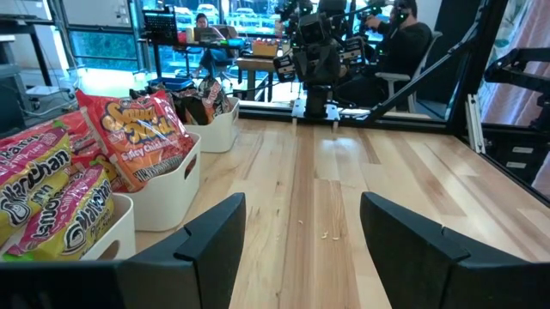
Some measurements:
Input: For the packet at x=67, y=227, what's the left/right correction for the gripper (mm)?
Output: 145 mm left.
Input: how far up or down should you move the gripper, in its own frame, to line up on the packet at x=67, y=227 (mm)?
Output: 47 mm down.
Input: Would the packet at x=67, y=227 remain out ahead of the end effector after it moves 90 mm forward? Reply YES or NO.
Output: NO.
